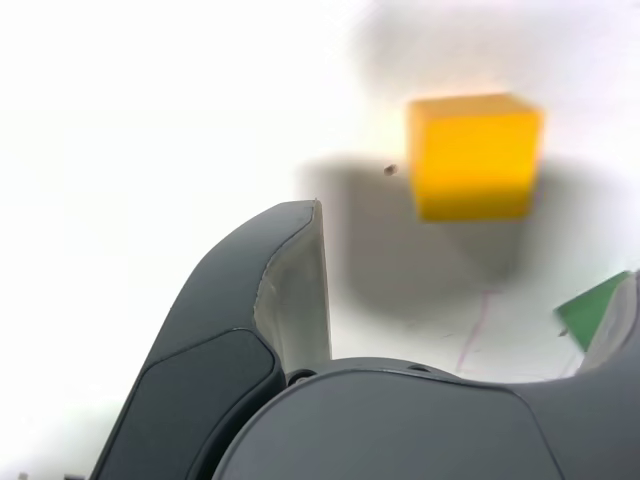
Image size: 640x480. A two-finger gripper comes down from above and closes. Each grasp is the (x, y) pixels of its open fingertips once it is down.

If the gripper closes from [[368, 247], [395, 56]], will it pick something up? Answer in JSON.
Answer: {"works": false, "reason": "slips"}

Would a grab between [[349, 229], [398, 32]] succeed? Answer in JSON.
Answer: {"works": false, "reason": "slips"}

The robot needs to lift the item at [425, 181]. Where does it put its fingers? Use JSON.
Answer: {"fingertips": [[450, 225], [468, 59]]}

